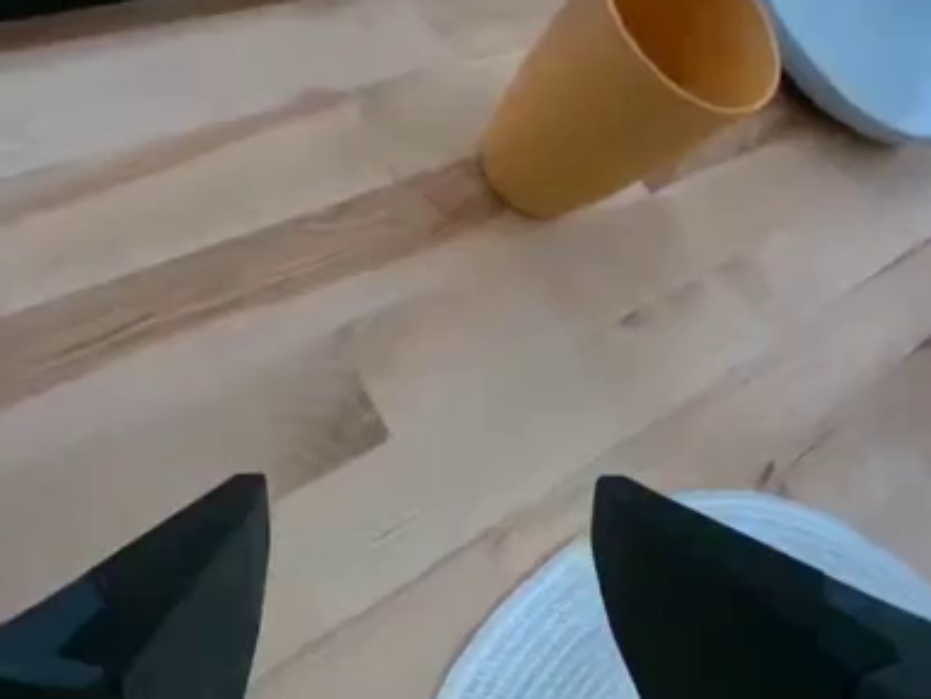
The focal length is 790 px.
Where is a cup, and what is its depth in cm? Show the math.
Position in the image: (608, 107)
Edges: (568, 0), (667, 163)
Span in pixels = √((667 - 568)² + (163 - 0)²) = 191 px
Actual span ≈ 6.9 cm
Distance = focal length × actual span / span in pixels = 790 × 6.9 / 191 = 28.5 cm
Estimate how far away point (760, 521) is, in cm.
34.7
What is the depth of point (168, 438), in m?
0.26
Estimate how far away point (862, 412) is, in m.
0.40
